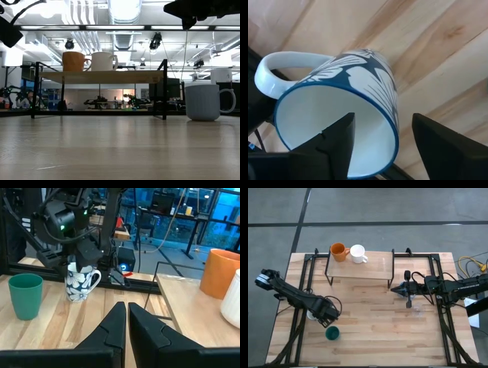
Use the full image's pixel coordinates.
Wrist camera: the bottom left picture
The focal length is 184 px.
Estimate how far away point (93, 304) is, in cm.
57.5
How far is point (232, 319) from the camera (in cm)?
31.7
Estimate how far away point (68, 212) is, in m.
0.352
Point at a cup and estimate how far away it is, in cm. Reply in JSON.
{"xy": [26, 295], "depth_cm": 42.2}
